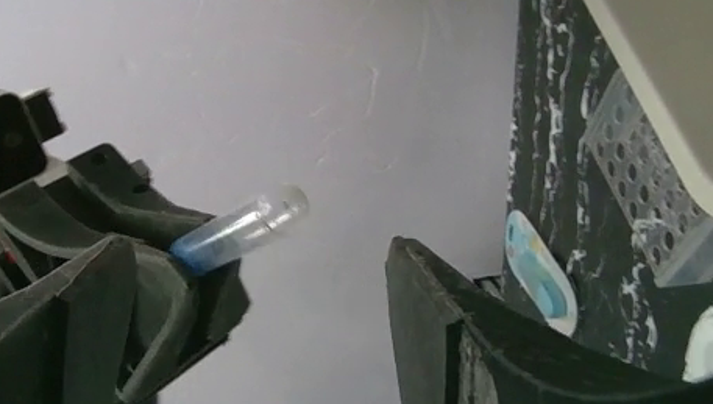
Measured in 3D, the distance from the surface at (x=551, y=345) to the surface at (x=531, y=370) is 1.3 centimetres.
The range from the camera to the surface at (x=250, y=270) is 83.5 centimetres.
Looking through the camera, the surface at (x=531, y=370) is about 7.6 centimetres away.
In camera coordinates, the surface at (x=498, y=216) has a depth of 86.5 centimetres.
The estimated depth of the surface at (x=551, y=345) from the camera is 8.8 centimetres.
